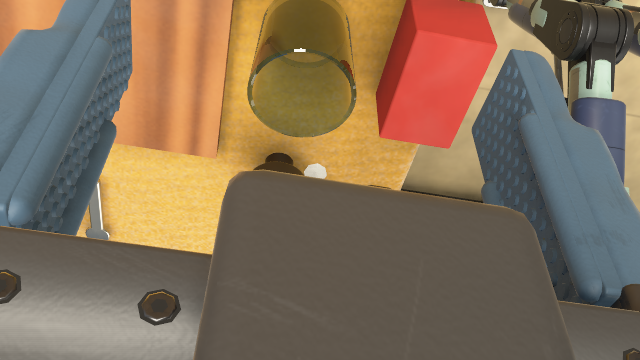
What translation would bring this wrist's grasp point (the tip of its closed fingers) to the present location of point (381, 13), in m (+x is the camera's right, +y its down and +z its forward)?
(0.049, -0.099, 0.310)

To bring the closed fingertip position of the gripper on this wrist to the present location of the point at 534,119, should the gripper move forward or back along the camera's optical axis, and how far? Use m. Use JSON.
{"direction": "back", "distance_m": 0.024}

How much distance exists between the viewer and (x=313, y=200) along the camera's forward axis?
5.5 centimetres

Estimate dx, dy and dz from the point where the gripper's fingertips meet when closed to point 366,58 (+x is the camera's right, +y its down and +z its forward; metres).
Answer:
(0.040, -0.070, 0.339)

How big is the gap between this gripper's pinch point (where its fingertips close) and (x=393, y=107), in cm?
30.6

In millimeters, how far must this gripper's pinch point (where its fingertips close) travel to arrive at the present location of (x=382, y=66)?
355

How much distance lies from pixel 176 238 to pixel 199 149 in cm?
15.9

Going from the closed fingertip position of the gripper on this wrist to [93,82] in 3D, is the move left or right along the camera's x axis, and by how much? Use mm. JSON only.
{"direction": "left", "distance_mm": 42}

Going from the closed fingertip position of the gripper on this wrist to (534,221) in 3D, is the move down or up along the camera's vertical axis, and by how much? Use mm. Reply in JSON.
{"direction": "down", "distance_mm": 40}

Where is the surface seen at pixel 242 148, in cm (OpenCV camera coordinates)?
(-7.4, -3.0, 56.7)

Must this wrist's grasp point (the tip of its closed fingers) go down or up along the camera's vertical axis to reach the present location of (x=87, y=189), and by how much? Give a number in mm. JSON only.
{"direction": "down", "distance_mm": 34}

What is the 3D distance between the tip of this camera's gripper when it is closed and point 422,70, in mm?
290

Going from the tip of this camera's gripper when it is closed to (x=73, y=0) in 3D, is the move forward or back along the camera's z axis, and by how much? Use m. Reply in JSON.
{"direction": "back", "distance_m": 0.029}

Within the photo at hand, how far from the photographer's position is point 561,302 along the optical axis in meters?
0.081

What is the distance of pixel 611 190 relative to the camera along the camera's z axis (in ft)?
0.383

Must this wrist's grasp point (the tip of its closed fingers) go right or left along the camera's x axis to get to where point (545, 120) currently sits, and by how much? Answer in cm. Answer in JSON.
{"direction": "right", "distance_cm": 5.0}

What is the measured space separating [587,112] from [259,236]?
0.834 meters

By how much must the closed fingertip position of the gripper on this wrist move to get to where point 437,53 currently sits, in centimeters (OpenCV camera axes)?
(8.4, -5.8, 26.6)

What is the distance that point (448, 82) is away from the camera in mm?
438
